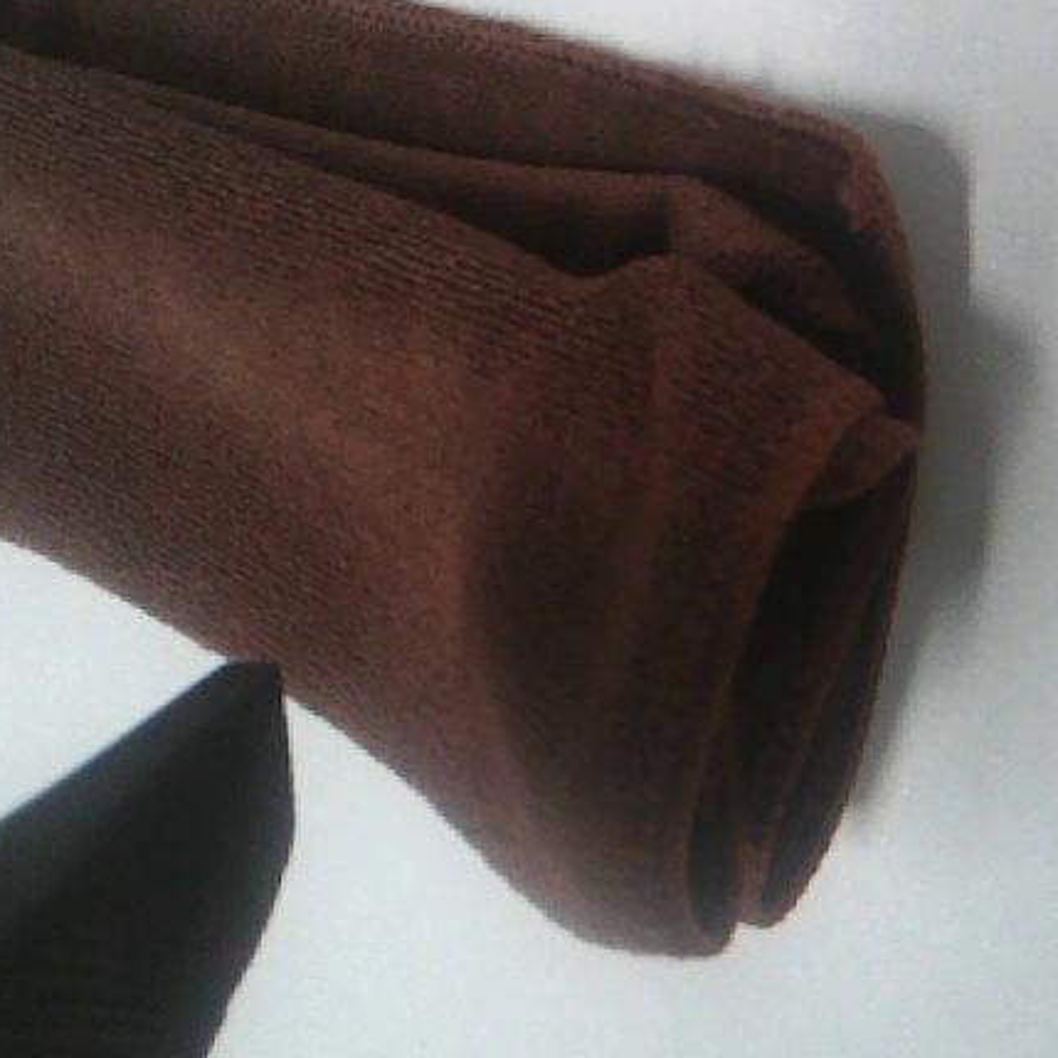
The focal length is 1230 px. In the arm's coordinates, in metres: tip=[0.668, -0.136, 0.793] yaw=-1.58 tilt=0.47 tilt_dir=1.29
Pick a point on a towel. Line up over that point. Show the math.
Towel: pixel (390, 420)
Where the gripper would land: (788, 636)
Offset right in the image ~ -0.050 m
Offset up in the image ~ 0.023 m
Image right, in the arm's axes = (cos(yaw), sin(yaw)) = (cos(-1.58), sin(-1.58)) = (-0.009, -1.000)
Image up, in the arm's axes = (-sin(yaw), cos(yaw)) = (1.000, -0.009)
Move = offset right * image right + offset up * image up = -0.050 * (-0.009, -1.000) + 0.023 * (1.000, -0.009) = (0.023, 0.050) m
New position = tip + move = (0.668, -0.136) + (0.023, 0.050) = (0.691, -0.086) m
Distance to move = sqrt(0.023**2 + 0.050**2) = 0.055 m
Lined up already (within 0.02 m)? 0.055 >= 0.02, so no
